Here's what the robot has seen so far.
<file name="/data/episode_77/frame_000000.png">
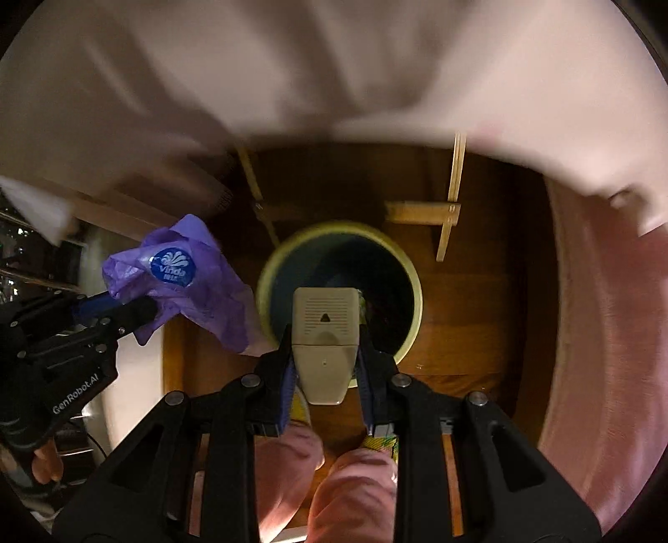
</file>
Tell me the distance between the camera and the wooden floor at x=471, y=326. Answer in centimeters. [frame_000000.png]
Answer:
50.6 centimetres
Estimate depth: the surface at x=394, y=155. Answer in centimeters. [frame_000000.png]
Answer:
64.1 centimetres
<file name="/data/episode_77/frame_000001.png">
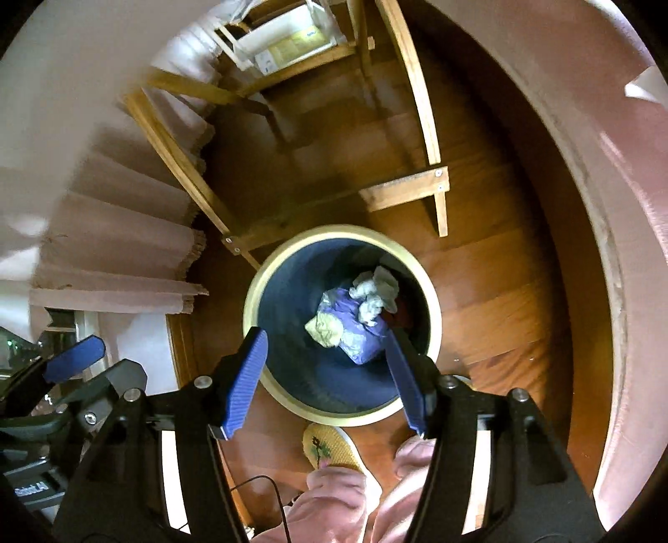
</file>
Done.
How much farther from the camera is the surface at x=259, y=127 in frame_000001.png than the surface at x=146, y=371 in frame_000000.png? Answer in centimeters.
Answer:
15.2 centimetres
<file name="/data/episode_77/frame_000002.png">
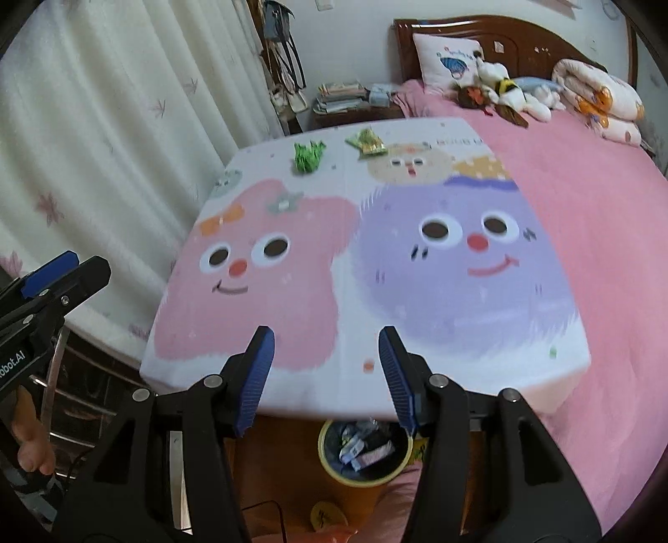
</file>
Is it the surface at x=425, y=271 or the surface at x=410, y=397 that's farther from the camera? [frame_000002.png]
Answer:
the surface at x=425, y=271
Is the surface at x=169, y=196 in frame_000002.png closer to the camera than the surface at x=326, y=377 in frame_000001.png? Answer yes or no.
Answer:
no
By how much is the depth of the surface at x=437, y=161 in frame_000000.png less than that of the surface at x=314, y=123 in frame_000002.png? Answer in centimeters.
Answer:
84.8 centimetres
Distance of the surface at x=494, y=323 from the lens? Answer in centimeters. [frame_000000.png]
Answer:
49.2 centimetres
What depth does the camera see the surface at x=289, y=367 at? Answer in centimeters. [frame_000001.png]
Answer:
34.9 centimetres
